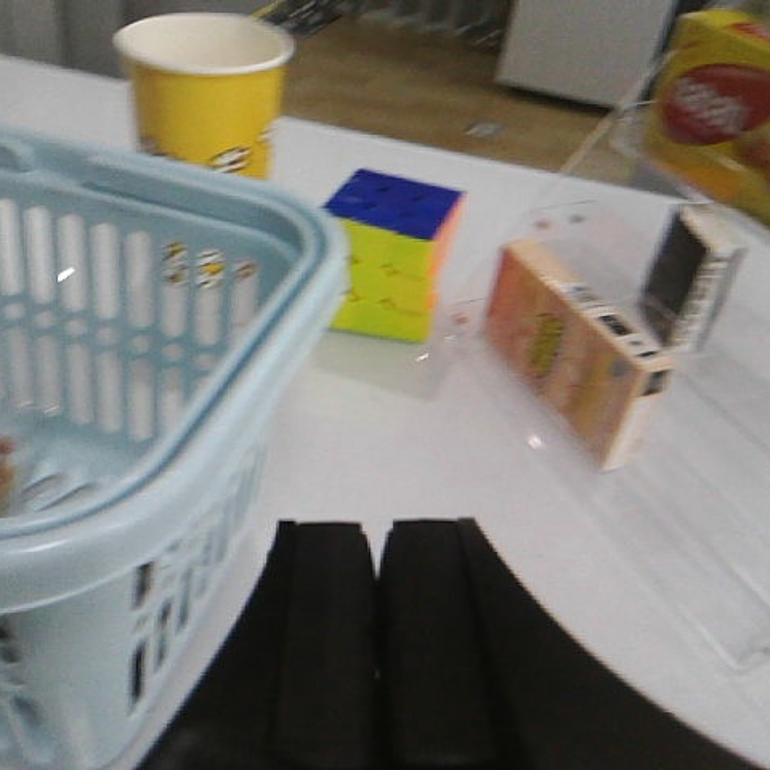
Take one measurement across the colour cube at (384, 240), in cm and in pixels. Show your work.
True size ≈ 12.1 cm
Opposite edges: (363, 333), (399, 177)
Size in pixels = √((399 - 363)² + (333 - 177)²) = 160 px
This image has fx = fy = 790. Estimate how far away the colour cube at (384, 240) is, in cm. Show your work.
Depth = focal length · true size / size in pixels = 790 · 12.1 / 160 = 59.7 cm
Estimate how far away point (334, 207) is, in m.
0.559
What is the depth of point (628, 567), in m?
0.447
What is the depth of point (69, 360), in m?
0.441
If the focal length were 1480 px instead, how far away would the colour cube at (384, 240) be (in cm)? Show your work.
Depth = focal length · true size / size in pixels = 1480 · 12.1 / 160 = 111.9 cm
